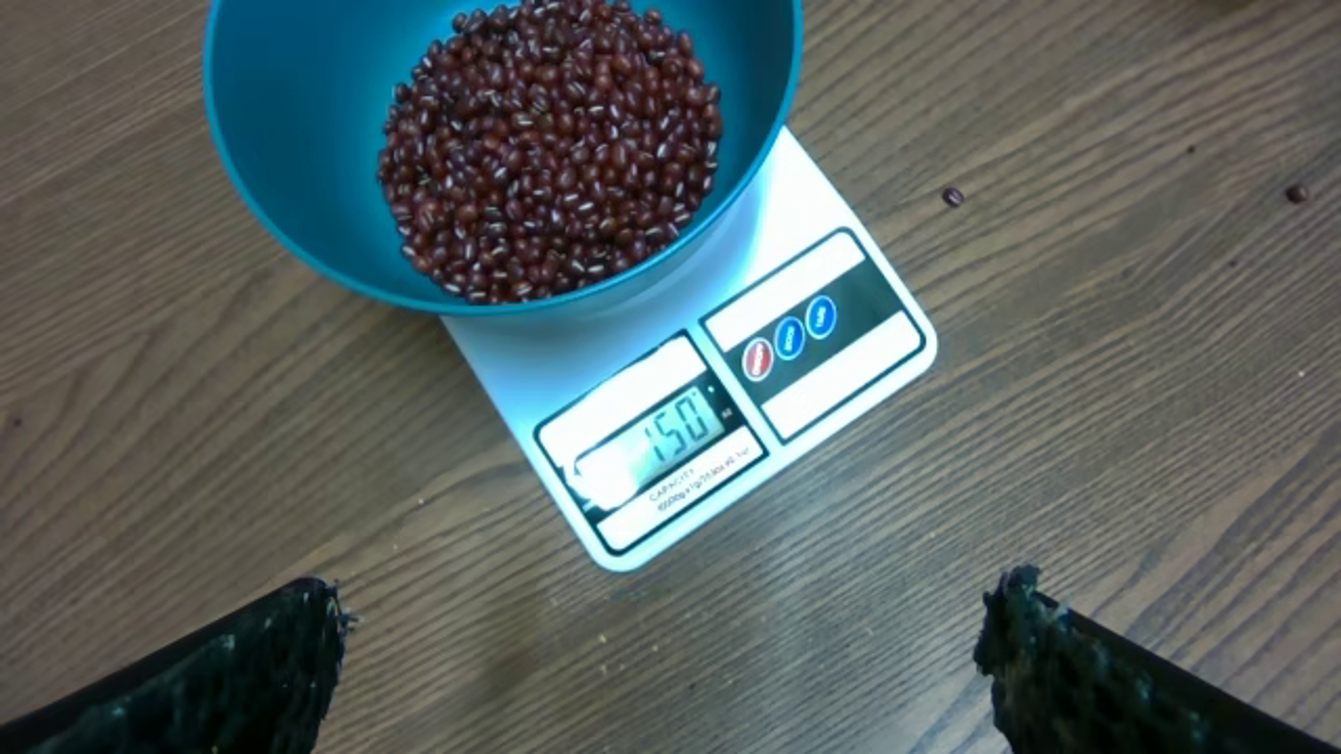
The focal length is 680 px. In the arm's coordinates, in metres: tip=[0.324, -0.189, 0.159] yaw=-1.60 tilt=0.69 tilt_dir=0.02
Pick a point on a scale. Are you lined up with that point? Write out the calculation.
Scale: at (667, 396)
Going straight down, the gripper lands at: (686, 570)
Error right in the picture ≈ -0.008 m
Error up in the picture ≈ 0.062 m
Picture right, in the arm's axes = (cos(yaw), sin(yaw)) = (cos(-1.60), sin(-1.60)) = (-0.029, -1.000)
Picture up, in the arm's axes = (-sin(yaw), cos(yaw)) = (1.000, -0.029)
Move = error right × picture right + error up × picture up = -0.008 × (-0.029, -1.000) + 0.062 × (1.000, -0.029) = (0.062, 0.006) m
Target = tip + move = (0.324, -0.189) + (0.062, 0.006) = (0.386, -0.183) m
Length of the move = √(0.062² + 0.006²) = 0.062 m
Lined up (within 0.02 m)? 0.062 ≥ 0.02, so no
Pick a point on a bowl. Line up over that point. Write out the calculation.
Bowl: at (309, 59)
Going straight down, the gripper lands at: (686, 570)
Error right in the picture ≈ -0.121 m
Error up in the picture ≈ 0.160 m
Picture right, in the arm's axes = (cos(yaw), sin(yaw)) = (cos(-1.60), sin(-1.60)) = (-0.029, -1.000)
Picture up, in the arm's axes = (-sin(yaw), cos(yaw)) = (1.000, -0.029)
Move = error right × picture right + error up × picture up = -0.121 × (-0.029, -1.000) + 0.160 × (1.000, -0.029) = (0.164, 0.116) m
Target = tip + move = (0.324, -0.189) + (0.164, 0.116) = (0.488, -0.073) m
Length of the move = √(0.164² + 0.116²) = 0.201 m
Lined up already (within 0.02 m)? 0.201 ≥ 0.02, so no
